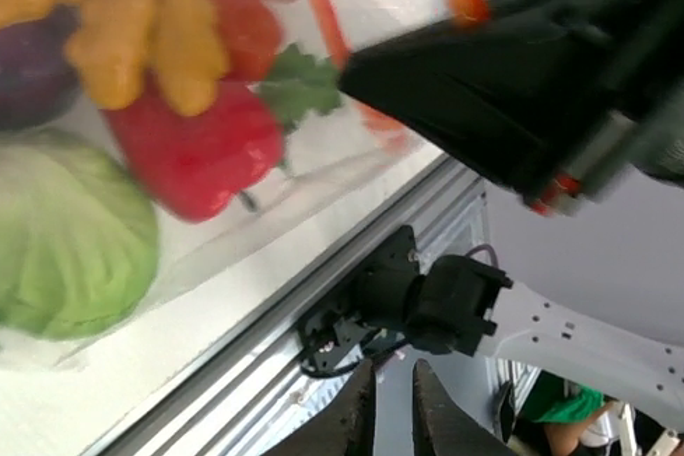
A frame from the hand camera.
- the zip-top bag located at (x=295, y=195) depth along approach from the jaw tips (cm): 27.9
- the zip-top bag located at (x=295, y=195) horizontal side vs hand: left
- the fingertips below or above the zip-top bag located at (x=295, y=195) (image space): below
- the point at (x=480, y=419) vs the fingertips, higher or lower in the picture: lower
